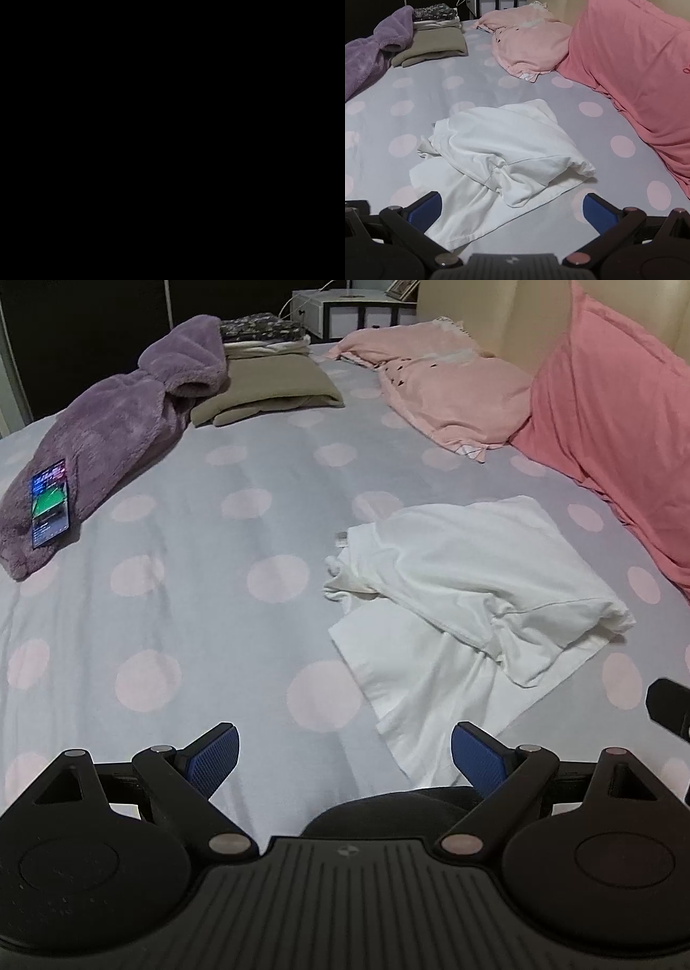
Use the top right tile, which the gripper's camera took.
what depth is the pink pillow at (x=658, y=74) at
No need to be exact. 43 centimetres
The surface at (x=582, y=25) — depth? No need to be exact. 63 centimetres
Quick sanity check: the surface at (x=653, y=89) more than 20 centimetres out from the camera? Yes
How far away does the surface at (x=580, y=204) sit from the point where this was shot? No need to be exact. 37 centimetres
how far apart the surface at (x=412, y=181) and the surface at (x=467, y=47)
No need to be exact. 62 centimetres
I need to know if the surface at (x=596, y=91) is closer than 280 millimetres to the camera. No
